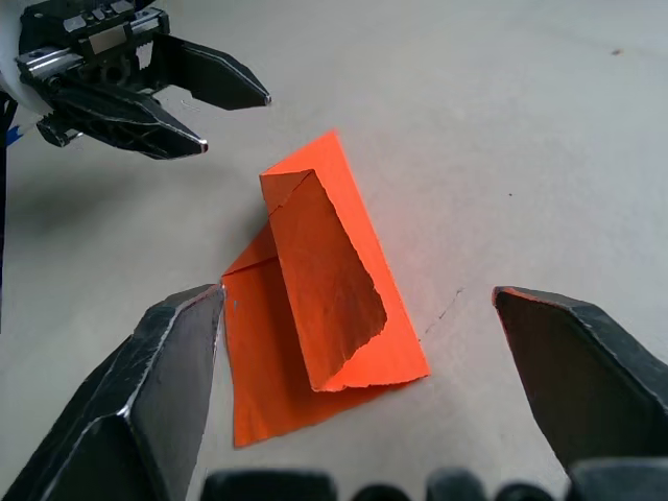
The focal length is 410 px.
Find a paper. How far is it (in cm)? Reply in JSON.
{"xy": [320, 334], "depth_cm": 14.2}
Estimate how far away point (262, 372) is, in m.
0.173
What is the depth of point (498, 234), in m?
0.177
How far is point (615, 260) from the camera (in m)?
0.154
